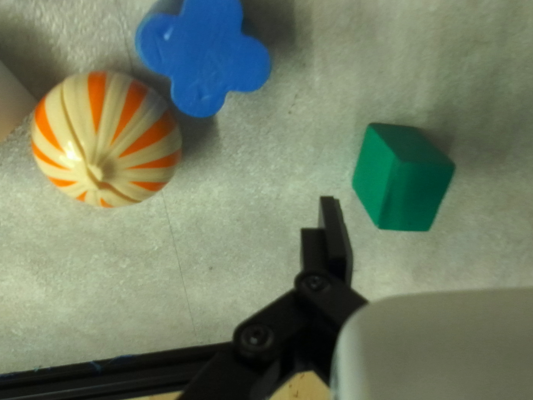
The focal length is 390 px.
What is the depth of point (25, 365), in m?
0.26
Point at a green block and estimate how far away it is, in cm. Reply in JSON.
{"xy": [403, 168], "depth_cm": 16.7}
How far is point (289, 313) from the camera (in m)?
0.10
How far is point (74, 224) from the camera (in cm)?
20.3
